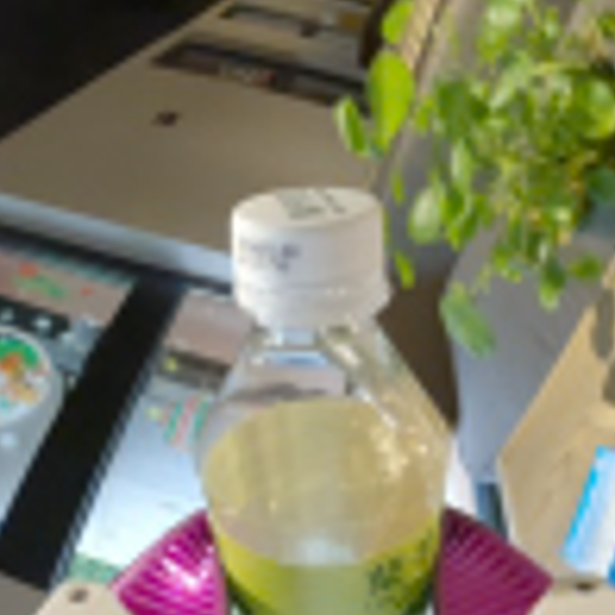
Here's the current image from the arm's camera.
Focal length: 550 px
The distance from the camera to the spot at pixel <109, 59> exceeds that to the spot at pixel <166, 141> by 1.9 feet.
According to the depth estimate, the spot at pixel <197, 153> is 8.0 feet from the camera.
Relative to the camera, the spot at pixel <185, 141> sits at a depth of 8.2 feet.
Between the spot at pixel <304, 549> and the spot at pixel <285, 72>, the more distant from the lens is the spot at pixel <285, 72>.
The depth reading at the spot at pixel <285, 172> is 8.2 feet.
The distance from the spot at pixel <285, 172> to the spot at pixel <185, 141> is 1.7 feet.
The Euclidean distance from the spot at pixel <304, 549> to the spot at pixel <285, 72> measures 14.5 feet.
